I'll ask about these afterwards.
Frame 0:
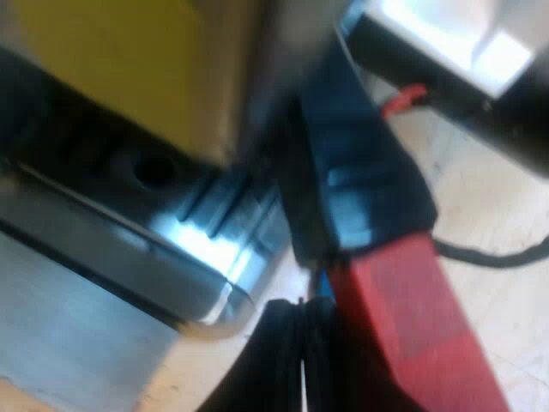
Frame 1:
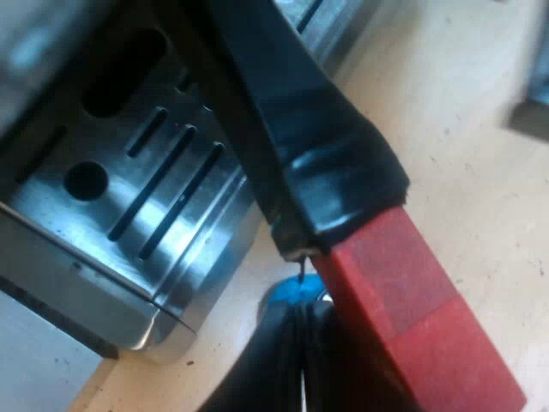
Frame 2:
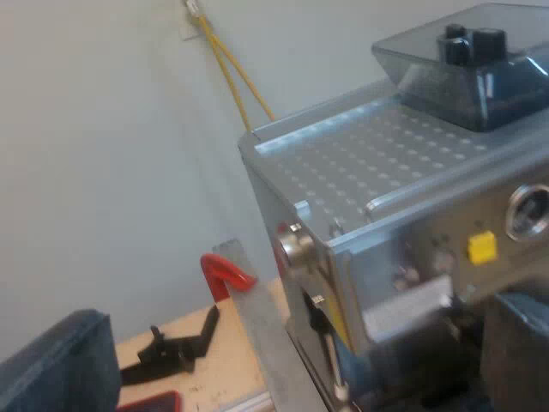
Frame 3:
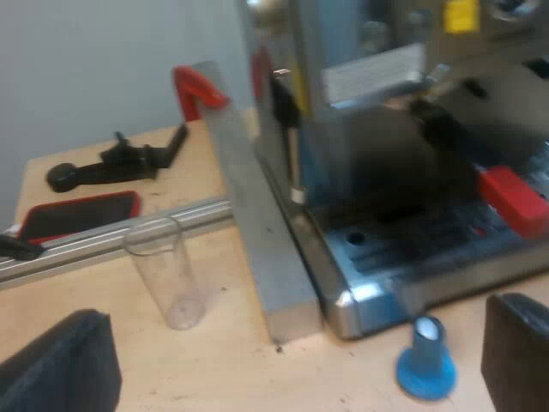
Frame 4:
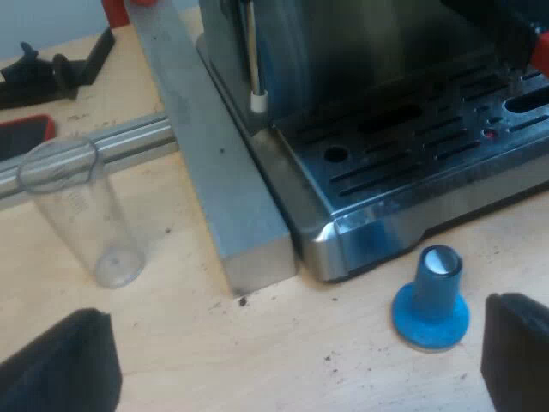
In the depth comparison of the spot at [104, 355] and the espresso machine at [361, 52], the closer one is the spot at [104, 355].
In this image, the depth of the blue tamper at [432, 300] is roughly 32.3 cm.
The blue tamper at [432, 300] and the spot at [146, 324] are 20.1 cm apart.
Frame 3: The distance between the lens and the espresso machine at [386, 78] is 35.3 cm.
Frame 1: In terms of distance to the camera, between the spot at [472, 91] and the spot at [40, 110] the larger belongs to the spot at [472, 91].
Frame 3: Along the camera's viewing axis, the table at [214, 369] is 48.1 cm out.
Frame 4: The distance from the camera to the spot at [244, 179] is 40.1 cm.
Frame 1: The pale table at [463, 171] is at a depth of 32.6 cm.
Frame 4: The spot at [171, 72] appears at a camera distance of 51.0 cm.
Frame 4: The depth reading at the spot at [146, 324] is 37.9 cm.
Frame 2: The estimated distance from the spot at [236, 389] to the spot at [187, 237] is 30.2 cm.
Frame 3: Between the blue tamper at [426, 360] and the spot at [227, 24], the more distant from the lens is the spot at [227, 24].
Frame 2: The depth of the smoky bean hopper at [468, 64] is 38.9 cm.
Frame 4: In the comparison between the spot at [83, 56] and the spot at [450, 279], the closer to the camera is the spot at [450, 279].
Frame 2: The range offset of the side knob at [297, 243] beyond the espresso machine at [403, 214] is 5.6 cm.
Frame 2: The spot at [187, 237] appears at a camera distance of 88.7 cm.
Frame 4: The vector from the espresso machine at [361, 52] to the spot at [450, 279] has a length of 20.5 cm.
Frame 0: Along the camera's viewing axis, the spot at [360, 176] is 9.8 cm out.
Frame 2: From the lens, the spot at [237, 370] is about 70.5 cm away.
